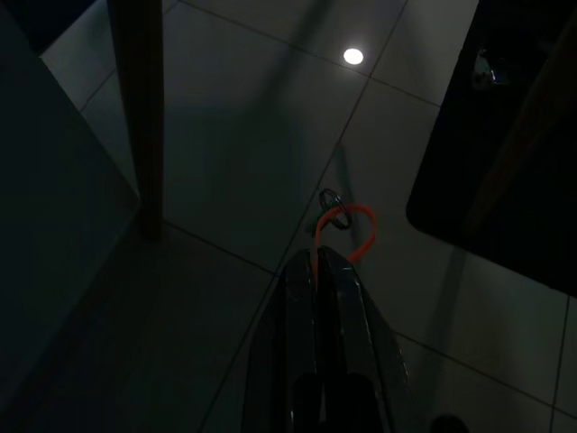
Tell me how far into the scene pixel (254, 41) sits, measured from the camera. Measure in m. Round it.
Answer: Looks like 0.97 meters.
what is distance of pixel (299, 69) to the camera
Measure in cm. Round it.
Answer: Maybe 94 centimeters.
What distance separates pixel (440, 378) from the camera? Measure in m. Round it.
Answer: Looks like 0.68 meters.
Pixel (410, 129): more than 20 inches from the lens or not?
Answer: Yes.
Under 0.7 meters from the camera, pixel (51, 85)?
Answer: Yes.
